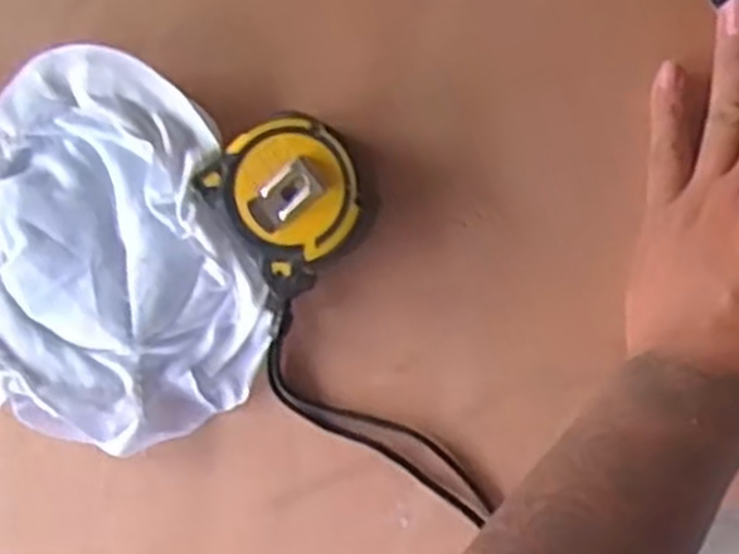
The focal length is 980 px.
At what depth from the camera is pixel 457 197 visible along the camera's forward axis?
17.30 inches

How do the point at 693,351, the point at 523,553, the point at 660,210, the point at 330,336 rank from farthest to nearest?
1. the point at 330,336
2. the point at 660,210
3. the point at 693,351
4. the point at 523,553

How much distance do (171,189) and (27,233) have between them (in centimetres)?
7.2

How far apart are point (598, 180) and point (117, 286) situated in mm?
221

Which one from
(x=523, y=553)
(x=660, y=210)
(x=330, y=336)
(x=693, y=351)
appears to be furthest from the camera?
(x=330, y=336)

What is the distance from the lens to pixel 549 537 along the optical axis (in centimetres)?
32.5

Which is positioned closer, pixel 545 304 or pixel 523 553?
pixel 523 553

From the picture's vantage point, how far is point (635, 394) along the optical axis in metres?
0.359

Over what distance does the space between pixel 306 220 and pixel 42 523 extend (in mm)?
199

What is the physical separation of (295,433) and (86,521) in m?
0.113

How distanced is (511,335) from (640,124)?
0.349 ft

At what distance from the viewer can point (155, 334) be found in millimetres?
453

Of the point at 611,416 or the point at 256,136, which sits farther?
the point at 256,136

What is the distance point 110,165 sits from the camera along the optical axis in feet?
1.489

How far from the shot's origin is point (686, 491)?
33.3 centimetres

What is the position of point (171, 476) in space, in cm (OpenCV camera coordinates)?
(-9.2, 9.3, 45.7)

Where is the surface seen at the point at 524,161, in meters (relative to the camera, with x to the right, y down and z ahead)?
(0.068, -0.051, 0.432)

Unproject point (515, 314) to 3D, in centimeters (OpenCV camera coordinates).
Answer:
(6.4, 1.6, 43.1)

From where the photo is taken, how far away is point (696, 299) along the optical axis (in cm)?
37.9

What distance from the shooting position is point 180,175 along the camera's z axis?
1.452ft

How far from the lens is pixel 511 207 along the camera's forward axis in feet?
1.423

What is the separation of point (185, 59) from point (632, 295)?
23.0 centimetres

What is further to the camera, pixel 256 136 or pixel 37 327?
pixel 37 327
